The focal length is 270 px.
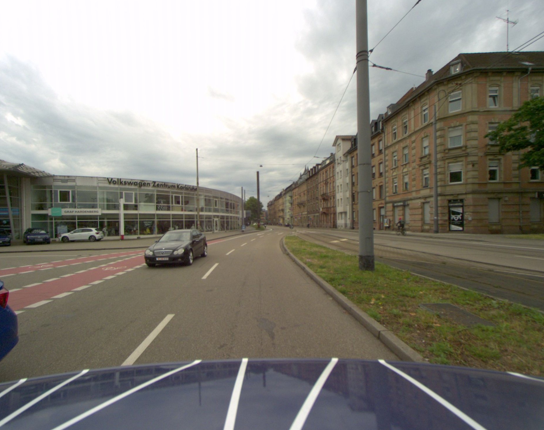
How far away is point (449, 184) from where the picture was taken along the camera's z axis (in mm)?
28457

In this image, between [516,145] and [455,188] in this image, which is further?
[455,188]

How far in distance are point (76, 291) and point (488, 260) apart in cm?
1466

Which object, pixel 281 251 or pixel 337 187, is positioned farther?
pixel 337 187

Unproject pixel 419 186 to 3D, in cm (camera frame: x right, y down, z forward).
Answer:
(1636, -310, 3236)

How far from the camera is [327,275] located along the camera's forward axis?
7.96 m

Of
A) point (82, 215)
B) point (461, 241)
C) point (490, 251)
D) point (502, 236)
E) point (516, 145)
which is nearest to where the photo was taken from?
point (490, 251)

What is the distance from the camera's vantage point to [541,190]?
28.1 meters

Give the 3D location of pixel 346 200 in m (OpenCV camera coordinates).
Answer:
(13.95, -2.69, 53.39)

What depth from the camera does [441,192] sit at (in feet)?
94.6

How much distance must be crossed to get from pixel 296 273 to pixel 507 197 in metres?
28.7

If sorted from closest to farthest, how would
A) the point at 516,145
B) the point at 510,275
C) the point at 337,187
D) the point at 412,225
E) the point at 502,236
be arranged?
1. the point at 510,275
2. the point at 516,145
3. the point at 502,236
4. the point at 412,225
5. the point at 337,187

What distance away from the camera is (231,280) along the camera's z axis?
7769mm

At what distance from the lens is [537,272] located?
900cm

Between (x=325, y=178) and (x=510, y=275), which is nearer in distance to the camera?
(x=510, y=275)

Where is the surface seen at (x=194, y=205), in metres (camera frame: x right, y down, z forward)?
(-12.18, -1.48, 39.94)

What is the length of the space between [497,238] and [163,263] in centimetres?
2559

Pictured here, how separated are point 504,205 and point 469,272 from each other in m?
24.5

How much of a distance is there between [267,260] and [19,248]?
2281 cm

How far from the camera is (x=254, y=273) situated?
876cm

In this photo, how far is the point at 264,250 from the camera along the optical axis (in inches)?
643

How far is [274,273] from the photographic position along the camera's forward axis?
28.3 feet

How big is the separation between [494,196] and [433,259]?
2148cm
